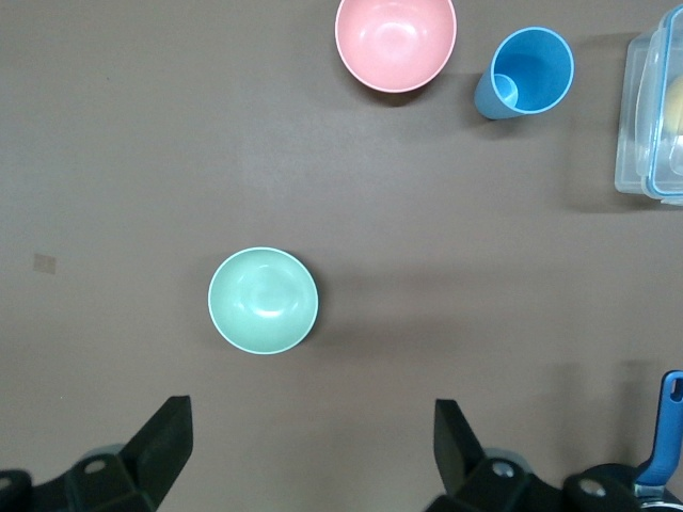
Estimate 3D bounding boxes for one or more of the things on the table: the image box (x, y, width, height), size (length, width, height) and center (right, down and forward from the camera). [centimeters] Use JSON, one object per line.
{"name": "blue cup", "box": [475, 27, 99, 92], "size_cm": [8.4, 8.2, 10.1], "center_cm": [19.4, -19.6, 46.5]}
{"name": "mint green bowl", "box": [208, 247, 110, 107], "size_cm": [13.1, 13.1, 4.3], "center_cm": [-9.8, 5.5, 53.8]}

